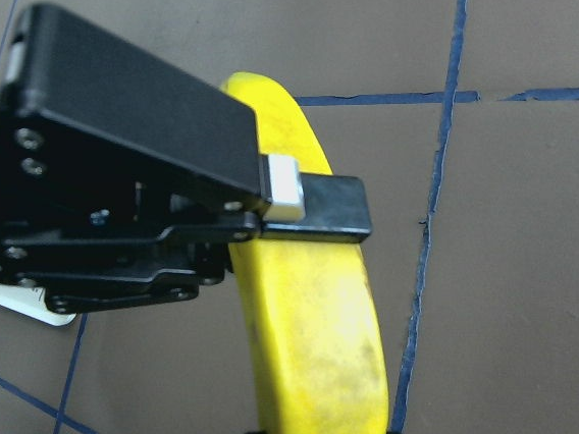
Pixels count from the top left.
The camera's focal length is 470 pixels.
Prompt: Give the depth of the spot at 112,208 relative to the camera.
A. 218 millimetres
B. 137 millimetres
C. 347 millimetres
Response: B.

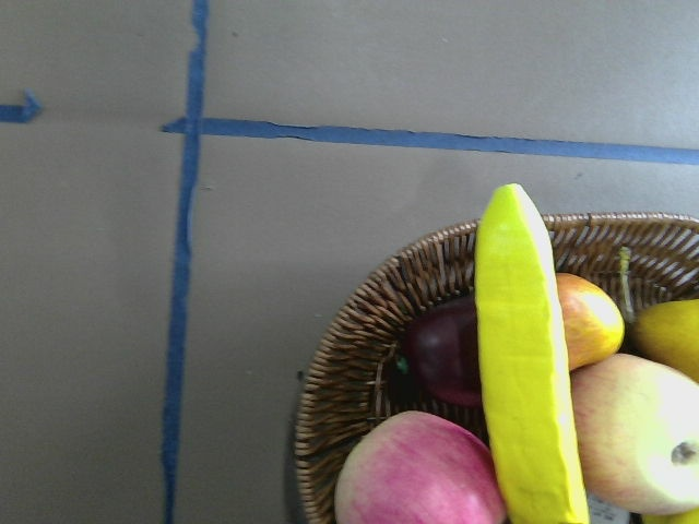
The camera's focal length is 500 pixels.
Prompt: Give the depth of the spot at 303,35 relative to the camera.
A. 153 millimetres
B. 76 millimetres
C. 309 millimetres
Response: C.

